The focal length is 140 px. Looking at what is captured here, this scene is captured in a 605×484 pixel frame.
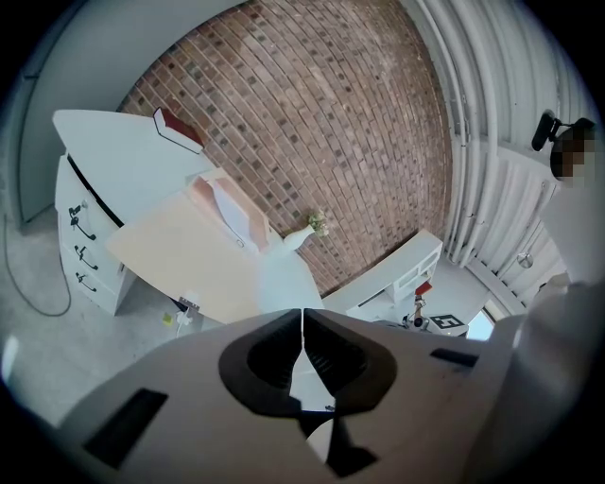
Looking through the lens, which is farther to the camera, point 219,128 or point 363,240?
point 363,240

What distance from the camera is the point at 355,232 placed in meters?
1.225

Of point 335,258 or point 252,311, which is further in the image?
point 335,258

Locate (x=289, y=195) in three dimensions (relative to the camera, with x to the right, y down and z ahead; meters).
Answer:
(-0.075, -0.293, 0.894)

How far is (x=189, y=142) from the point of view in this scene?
45.2 centimetres

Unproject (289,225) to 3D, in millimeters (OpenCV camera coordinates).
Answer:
(-84, -109, 1016)

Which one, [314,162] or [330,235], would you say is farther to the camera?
[330,235]

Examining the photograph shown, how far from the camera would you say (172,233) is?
0.810ft

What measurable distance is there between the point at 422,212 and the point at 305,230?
142.5 cm

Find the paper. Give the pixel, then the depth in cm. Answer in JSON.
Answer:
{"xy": [229, 203], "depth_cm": 56.5}

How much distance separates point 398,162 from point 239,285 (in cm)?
134.3

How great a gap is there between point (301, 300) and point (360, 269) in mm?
1148

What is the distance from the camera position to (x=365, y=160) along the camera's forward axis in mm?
878

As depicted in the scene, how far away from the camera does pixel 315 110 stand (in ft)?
2.099

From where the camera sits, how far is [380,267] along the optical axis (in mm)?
1474

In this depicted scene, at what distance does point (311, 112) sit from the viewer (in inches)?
25.45

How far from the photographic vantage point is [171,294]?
18.2cm

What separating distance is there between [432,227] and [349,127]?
5.978ft
